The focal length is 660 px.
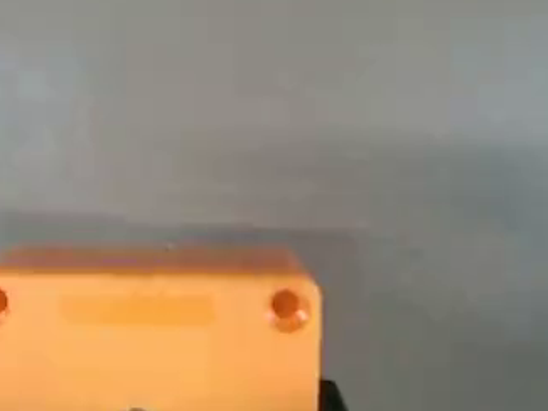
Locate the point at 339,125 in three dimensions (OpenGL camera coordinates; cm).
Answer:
(2.3, 3.0, -24.7)

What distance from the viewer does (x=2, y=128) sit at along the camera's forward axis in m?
0.233

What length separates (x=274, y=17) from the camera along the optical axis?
0.240m

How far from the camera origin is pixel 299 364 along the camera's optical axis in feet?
0.417

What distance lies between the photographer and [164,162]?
0.241 meters

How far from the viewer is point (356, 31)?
24.4 cm

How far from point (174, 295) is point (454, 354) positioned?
0.167m

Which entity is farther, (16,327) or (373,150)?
(373,150)

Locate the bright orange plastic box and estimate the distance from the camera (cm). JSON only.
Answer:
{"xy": [139, 354], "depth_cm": 12.3}

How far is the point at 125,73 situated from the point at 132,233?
60 mm

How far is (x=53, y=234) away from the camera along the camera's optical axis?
0.239 m

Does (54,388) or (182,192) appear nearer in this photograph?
(54,388)

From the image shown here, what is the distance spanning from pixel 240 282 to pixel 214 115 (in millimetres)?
127

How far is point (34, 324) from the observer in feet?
0.395

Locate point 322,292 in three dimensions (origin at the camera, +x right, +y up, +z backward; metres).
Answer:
(0.018, -0.033, -0.253)

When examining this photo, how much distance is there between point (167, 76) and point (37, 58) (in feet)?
0.160

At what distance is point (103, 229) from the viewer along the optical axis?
24.1 centimetres
